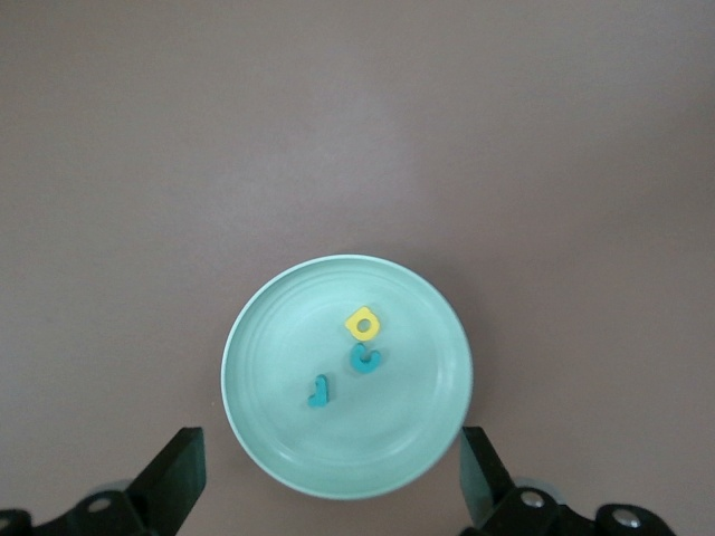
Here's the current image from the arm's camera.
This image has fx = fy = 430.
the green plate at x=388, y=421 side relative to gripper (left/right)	right
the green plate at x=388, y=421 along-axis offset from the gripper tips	0.195 m
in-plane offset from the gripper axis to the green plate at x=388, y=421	right by 0.033 m; down by 0.081 m
